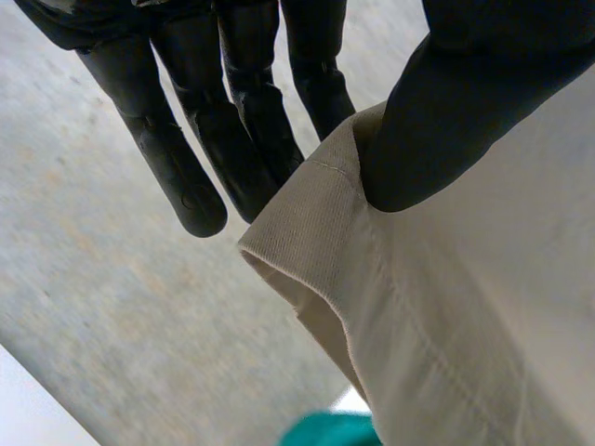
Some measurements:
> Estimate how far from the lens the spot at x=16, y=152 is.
70.1 cm
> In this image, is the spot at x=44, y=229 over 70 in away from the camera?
Nope
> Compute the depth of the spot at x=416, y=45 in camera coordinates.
89.9 cm
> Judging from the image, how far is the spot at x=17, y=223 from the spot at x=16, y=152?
13.8 cm
